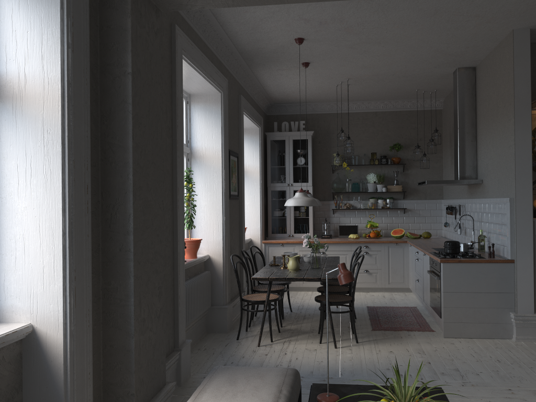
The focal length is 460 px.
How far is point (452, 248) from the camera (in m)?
5.194
